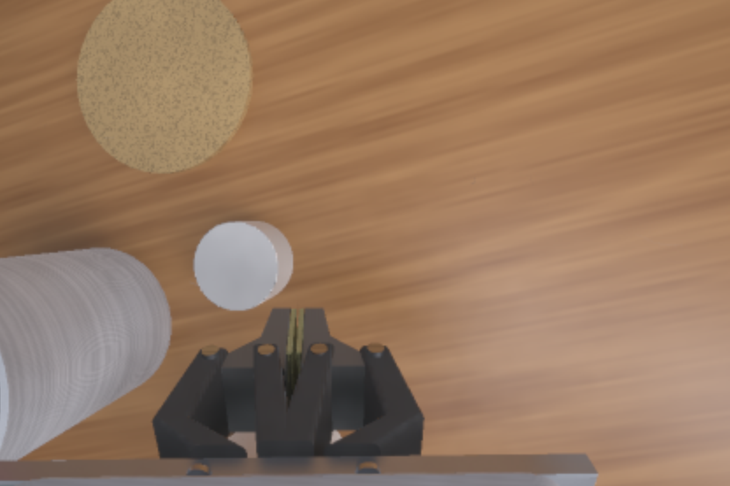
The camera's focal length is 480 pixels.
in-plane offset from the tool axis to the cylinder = 2.5 cm left, then 0.3 cm up
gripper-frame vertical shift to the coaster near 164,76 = 7.3 cm up
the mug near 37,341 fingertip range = 8.5 cm
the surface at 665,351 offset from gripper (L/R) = 14.4 cm right
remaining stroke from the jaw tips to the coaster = 10.4 cm
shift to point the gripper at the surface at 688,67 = 14.8 cm right, then 7.9 cm up
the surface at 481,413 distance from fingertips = 10.1 cm
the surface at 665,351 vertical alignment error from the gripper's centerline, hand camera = 2.5 cm down
